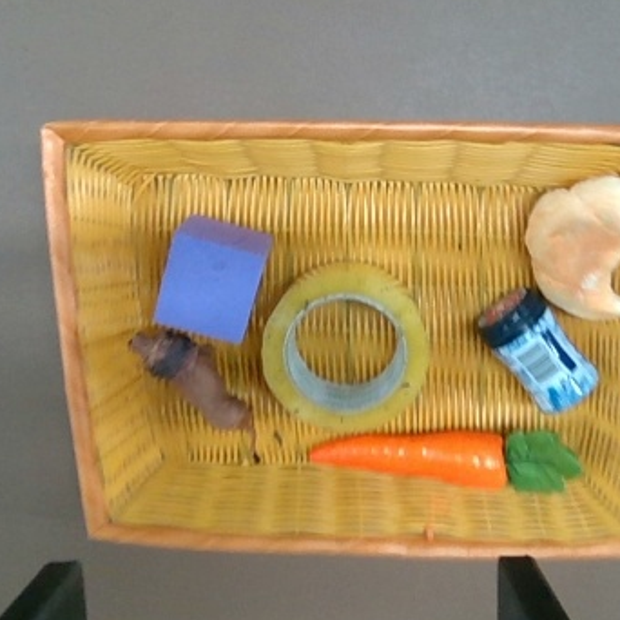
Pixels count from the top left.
Q1. For alignment with the brown basket located at (421, 202), how should the TCP move across and up or down in its own frame? (Unit: inches) Round it.
A1. right by 3 inches, then up by 4 inches

Q2. Figure out the three-component gripper-frame offset to the purple block located at (216, 260). (Unit: inches) Round it.
A2. left by 2 inches, then up by 2 inches, then forward by 11 inches

Q3. does the tool need to go right to center on the tape located at (348, 408)
(yes/no)
A3. yes

Q4. How far forward must the end effector still travel before its fingertips draw level with the brown basket located at (421, 202)? (Unit: inches) Round it.
A4. 13 inches

